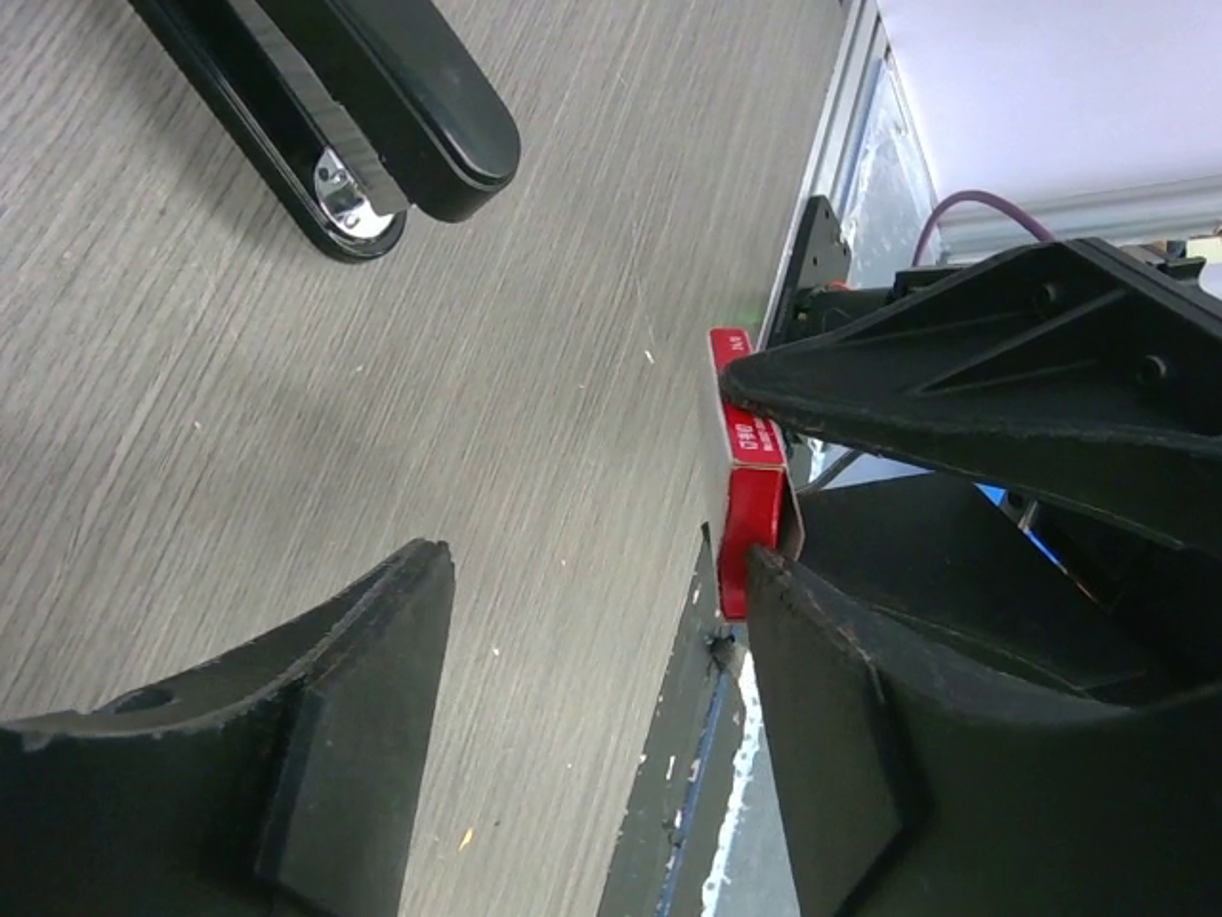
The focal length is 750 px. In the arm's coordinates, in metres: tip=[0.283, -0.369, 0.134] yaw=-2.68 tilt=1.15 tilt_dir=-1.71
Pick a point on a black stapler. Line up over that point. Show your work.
Black stapler: at (363, 109)
Spot straight below the gripper: (286, 518)
Offset right in the picture ≈ -0.009 m, after correcting for the viewing angle (in raw pixels, the point is right of the landing spot)
Offset up in the picture ≈ 0.103 m
Picture right, in the arm's axes = (cos(yaw), sin(yaw)) = (cos(-2.68), sin(-2.68)) = (-0.895, -0.445)
Picture up, in the arm's axes = (-sin(yaw), cos(yaw)) = (0.445, -0.895)
Move = offset right * picture right + offset up * picture up = -0.009 * (-0.895, -0.445) + 0.103 * (0.445, -0.895) = (0.054, -0.088) m
Goal = tip + move = (0.283, -0.369) + (0.054, -0.088) = (0.337, -0.457) m
Distance to move = sqrt(0.054^2 + (-0.088)^2) = 0.103 m
Lined up already (within 0.02 m)? 0.103 >= 0.02, so no
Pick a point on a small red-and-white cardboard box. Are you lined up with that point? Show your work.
Small red-and-white cardboard box: at (753, 505)
Spot straight below the gripper: (286, 518)
Offset right in the picture ≈ 0.010 m
Offset up in the picture ≈ 0.011 m
Picture right, in the arm's axes = (cos(yaw), sin(yaw)) = (cos(-2.68), sin(-2.68)) = (-0.895, -0.445)
Picture up, in the arm's axes = (-sin(yaw), cos(yaw)) = (0.445, -0.895)
Move = offset right * picture right + offset up * picture up = 0.010 * (-0.895, -0.445) + 0.011 * (0.445, -0.895) = (-0.004, -0.014) m
Goal = tip + move = (0.283, -0.369) + (-0.004, -0.014) = (0.279, -0.383) m
Distance to move = sqrt((-0.004)^2 + (-0.014)^2) = 0.015 m
Lined up (within 0.02 m)? 0.015 < 0.02, so yes
